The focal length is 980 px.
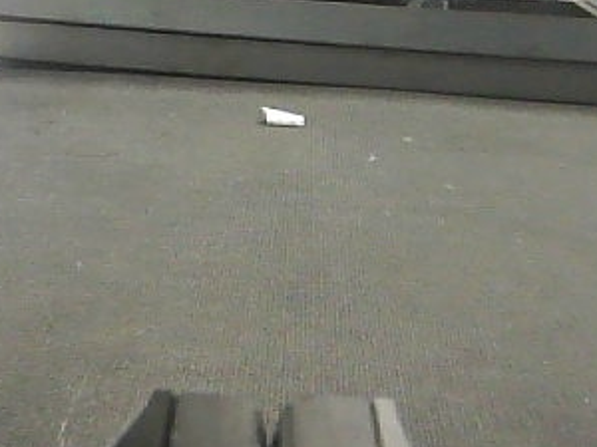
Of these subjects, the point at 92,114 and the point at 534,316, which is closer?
the point at 534,316

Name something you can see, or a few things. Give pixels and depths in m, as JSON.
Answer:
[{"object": "small white scrap", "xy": [283, 118], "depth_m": 0.815}]

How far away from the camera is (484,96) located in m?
0.96

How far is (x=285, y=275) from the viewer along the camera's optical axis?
0.53 m

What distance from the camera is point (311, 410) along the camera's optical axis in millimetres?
110

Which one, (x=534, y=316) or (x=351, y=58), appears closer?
(x=534, y=316)

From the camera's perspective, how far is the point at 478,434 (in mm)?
394

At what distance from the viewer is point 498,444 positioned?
389 mm

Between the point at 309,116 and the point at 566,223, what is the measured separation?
276 mm

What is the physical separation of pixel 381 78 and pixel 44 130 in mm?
344

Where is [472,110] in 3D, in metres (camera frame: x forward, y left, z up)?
(0.912, -0.158, 0.103)

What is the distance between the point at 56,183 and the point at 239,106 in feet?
0.83

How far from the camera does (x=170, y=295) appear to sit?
49.3 centimetres

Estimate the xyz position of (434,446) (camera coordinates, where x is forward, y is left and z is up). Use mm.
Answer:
(383, -53, -87)

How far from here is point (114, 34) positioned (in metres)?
0.94

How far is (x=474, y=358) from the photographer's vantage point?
0.46m

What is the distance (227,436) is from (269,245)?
0.47 metres

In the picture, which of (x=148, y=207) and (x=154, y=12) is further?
(x=154, y=12)
